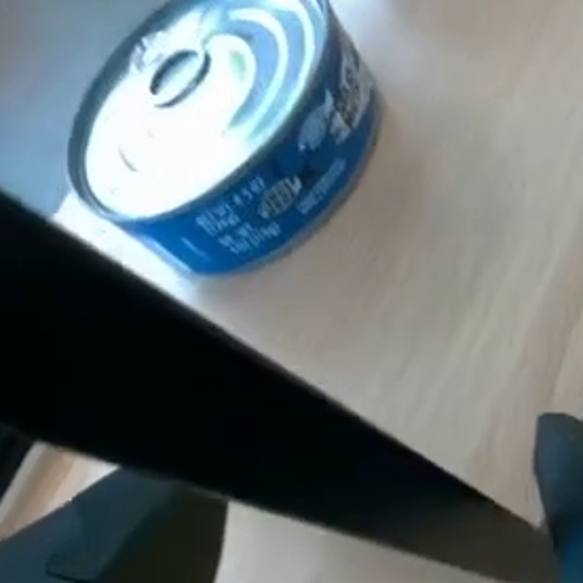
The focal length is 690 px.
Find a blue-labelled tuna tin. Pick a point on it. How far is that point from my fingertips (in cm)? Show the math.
Where the fingertips would meet: pixel (392, 449), depth ≈ 11.0 cm
Blue-labelled tuna tin: pixel (224, 132), depth ≈ 17.9 cm
Forward = object depth - fingertip depth = 17.9 - 11.0 = 6.9 cm
Right of the fingertips ≈ -3.7 cm
Down from the fingertips ≈ -7.1 cm
Distance = sqrt(forward^2 + right^2 + down^2) = sqrt(6.9^2 + (-3.7)^2 + (-7.1)^2) = 10.6 cm
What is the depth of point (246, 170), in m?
0.176
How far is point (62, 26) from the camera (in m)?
2.411
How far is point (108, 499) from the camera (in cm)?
7.5
